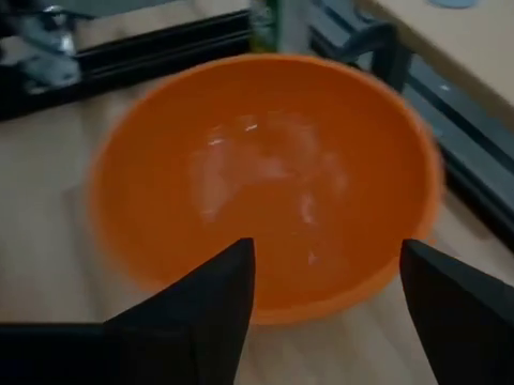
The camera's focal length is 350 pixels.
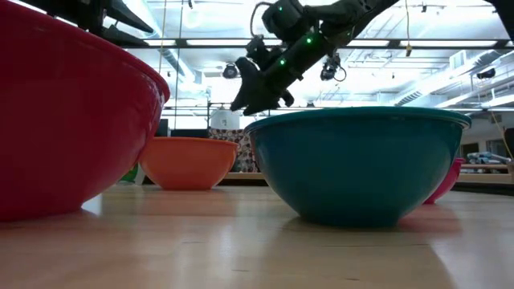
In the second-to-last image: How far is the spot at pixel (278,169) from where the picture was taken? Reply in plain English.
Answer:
The z-distance from the camera to the spot at pixel (278,169) is 301 mm.
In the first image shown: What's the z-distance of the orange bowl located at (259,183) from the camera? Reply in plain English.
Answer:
The depth at the orange bowl located at (259,183) is 298 mm.
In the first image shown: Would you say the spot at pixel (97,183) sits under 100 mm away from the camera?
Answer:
Nope
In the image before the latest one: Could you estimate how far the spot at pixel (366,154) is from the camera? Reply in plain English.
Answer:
Along the camera's viewing axis, the spot at pixel (366,154) is 269 mm out.
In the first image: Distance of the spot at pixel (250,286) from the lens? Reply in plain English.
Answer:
The z-distance from the camera to the spot at pixel (250,286) is 99 mm.
